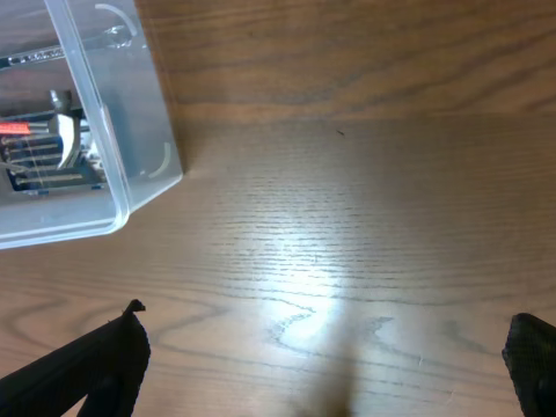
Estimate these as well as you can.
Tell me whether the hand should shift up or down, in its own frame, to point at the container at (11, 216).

Down.

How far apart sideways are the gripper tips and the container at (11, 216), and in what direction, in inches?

Left: 11.9 in.

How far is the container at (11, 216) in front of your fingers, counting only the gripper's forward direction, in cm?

About 24.8 cm.

